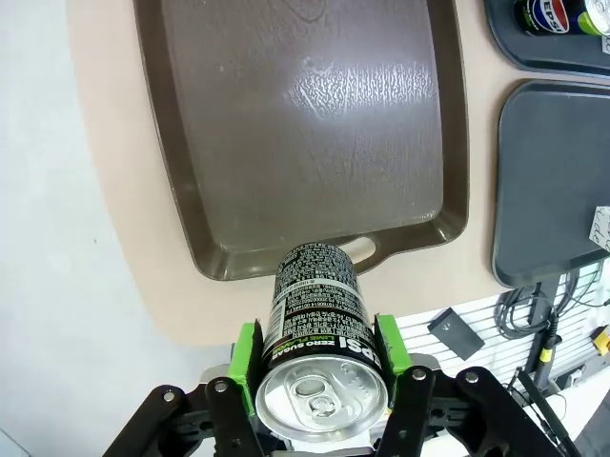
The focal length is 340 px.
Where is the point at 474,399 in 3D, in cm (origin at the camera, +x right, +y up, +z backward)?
(4.6, -4.4, -8.4)

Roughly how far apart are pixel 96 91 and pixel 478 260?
0.474 metres

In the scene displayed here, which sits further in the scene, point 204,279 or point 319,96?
point 204,279

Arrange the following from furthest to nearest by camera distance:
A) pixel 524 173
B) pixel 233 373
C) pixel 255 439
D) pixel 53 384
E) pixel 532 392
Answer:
pixel 53 384, pixel 532 392, pixel 524 173, pixel 233 373, pixel 255 439

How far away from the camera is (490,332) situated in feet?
2.195

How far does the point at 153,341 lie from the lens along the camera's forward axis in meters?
1.390

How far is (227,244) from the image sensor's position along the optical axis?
356mm

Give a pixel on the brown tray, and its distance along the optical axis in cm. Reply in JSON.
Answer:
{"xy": [286, 144], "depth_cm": 31.4}

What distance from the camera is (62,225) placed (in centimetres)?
111.0

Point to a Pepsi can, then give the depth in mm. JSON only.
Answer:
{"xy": [315, 294], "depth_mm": 138}

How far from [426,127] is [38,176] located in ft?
4.459

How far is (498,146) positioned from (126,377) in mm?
1802

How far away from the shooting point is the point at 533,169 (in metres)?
0.348

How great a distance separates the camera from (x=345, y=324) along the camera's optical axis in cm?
12.2

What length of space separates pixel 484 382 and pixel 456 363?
699 millimetres

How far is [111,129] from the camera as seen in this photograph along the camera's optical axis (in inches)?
11.49

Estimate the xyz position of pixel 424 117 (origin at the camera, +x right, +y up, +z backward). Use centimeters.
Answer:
(11.2, 12.7, -31.2)

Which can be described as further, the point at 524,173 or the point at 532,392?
the point at 532,392

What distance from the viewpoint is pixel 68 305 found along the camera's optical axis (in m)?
1.270
